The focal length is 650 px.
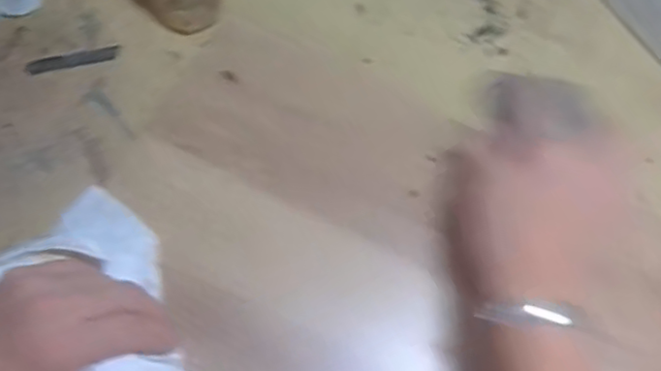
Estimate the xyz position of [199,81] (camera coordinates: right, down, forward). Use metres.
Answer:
(-0.104, -0.082, 0.512)

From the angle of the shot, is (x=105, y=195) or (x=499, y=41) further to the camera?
(x=499, y=41)

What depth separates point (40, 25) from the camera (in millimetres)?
718

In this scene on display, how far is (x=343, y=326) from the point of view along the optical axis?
438mm

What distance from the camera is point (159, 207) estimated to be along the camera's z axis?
0.456 m

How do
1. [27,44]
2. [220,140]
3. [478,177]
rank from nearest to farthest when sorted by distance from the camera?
1. [478,177]
2. [220,140]
3. [27,44]

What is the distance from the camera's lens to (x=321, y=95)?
52.4 centimetres

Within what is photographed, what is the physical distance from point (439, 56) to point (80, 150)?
0.403 meters

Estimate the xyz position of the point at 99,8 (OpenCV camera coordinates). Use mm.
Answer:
(-265, -204, 737)

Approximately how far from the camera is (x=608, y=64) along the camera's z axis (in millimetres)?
733

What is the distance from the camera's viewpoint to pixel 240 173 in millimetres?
483

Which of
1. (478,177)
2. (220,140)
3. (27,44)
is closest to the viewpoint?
(478,177)

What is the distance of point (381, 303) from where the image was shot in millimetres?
446

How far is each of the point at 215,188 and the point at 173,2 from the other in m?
0.294

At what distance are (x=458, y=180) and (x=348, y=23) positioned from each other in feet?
1.087

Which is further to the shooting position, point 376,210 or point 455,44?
point 455,44

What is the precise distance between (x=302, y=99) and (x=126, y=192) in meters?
0.155

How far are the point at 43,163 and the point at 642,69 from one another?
2.156 ft

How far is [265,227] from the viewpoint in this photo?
463mm

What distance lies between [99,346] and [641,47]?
66.7 centimetres

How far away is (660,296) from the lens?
1.473 feet

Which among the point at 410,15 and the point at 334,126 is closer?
the point at 334,126

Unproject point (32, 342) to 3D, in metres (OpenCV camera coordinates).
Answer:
(-0.163, 0.086, 0.349)
